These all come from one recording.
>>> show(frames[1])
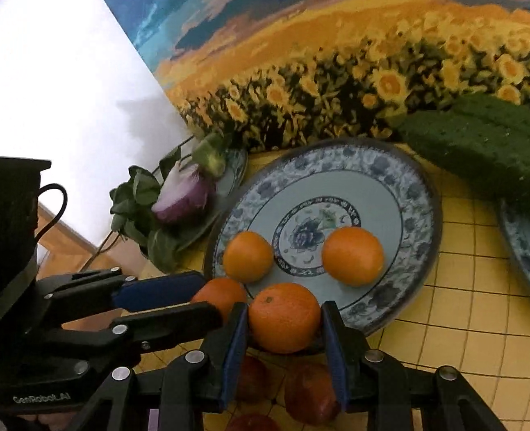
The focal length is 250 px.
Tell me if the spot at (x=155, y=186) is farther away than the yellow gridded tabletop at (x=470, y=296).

yes

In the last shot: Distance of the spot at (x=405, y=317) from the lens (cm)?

11.1

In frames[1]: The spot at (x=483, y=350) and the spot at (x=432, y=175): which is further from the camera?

spot at (x=432, y=175)

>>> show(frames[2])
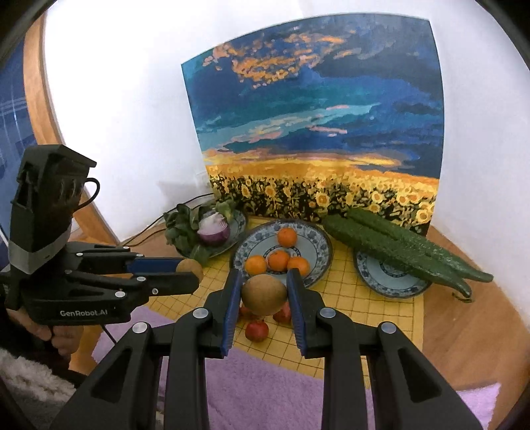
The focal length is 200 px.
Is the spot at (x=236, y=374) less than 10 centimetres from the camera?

no

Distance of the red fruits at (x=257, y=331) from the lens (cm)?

22.9

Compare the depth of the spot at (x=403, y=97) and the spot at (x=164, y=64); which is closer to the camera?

spot at (x=403, y=97)

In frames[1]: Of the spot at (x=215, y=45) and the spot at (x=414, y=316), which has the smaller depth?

spot at (x=414, y=316)

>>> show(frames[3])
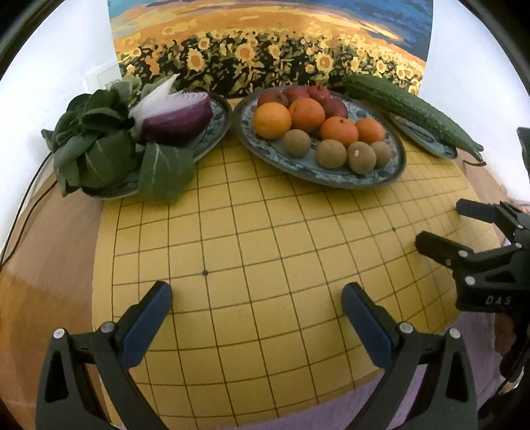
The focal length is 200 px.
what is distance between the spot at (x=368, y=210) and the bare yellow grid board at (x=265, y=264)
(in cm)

9.2

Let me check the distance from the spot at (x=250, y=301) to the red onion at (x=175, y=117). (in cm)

13.3

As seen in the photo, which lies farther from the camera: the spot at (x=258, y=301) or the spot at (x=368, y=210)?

spot at (x=368, y=210)

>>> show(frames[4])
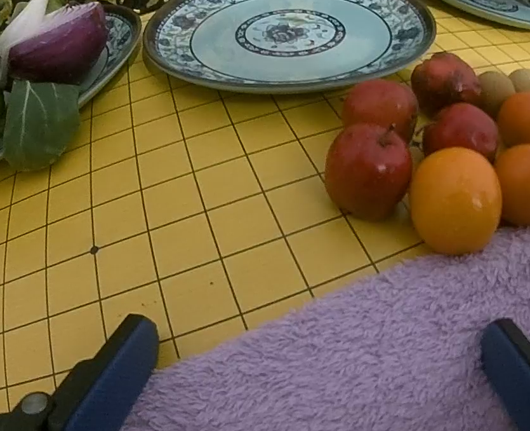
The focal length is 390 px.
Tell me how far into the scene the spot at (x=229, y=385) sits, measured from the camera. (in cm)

10.3

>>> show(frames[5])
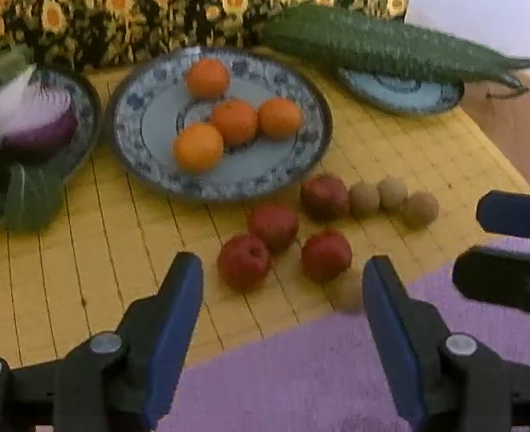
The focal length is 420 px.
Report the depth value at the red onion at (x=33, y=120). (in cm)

23.6

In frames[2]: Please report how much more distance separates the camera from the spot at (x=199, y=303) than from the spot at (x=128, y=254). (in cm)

15.5

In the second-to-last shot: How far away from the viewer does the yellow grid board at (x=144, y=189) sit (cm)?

15.9

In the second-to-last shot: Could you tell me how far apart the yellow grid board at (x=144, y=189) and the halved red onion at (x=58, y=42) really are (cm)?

9.3

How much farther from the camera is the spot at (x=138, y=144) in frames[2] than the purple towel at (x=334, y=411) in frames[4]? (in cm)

33.8

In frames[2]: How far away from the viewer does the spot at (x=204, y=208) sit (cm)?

43.1

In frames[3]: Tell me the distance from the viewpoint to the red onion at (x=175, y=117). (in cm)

12.2

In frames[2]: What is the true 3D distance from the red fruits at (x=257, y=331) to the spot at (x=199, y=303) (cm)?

13.2

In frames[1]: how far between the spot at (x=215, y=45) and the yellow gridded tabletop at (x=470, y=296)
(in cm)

29.7

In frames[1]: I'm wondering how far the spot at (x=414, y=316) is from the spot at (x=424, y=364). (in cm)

2.8

